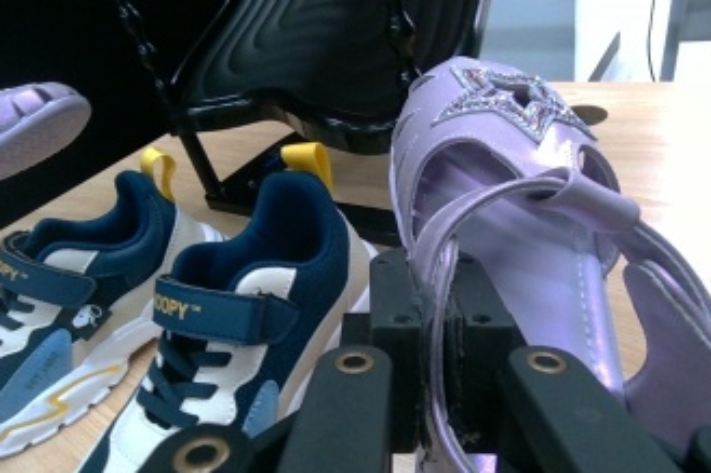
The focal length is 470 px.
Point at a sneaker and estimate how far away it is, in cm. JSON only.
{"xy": [37, 361], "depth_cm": 27.2}
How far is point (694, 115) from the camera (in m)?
0.40
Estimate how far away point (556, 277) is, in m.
0.12
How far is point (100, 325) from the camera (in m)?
0.28
